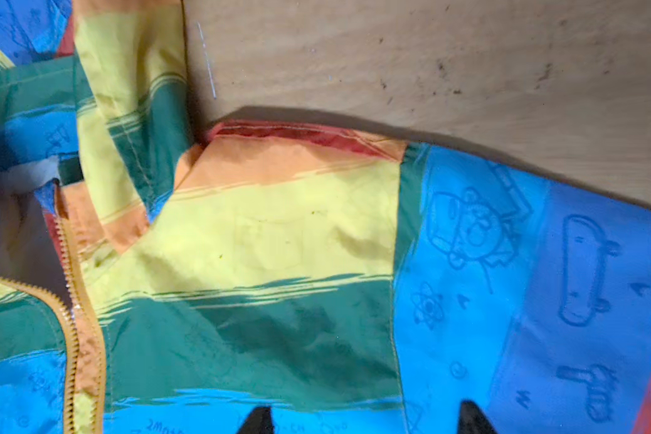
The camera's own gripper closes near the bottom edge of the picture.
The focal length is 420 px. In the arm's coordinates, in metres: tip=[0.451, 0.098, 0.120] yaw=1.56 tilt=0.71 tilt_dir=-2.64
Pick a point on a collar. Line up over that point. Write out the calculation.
Collar: pixel (30, 179)
Going straight down, the gripper lands at: (437, 340)
Offset right in the picture ≈ -0.286 m
Offset up in the picture ≈ 0.083 m
Picture right, in the arm's axes = (cos(yaw), sin(yaw)) = (cos(1.56), sin(1.56)) = (0.011, 1.000)
Picture up, in the arm's axes = (-sin(yaw), cos(yaw)) = (-1.000, 0.011)
Move = offset right · picture right + offset up · picture up = -0.286 · (0.011, 1.000) + 0.083 · (-1.000, 0.011) = (-0.086, -0.285) m
Target = tip + move = (0.451, 0.098) + (-0.086, -0.285) = (0.365, -0.187) m
Length of the move = √((-0.086)² + (-0.285)²) = 0.298 m
Lined up before the move (within 0.02 m)? 0.298 ≥ 0.02, so no
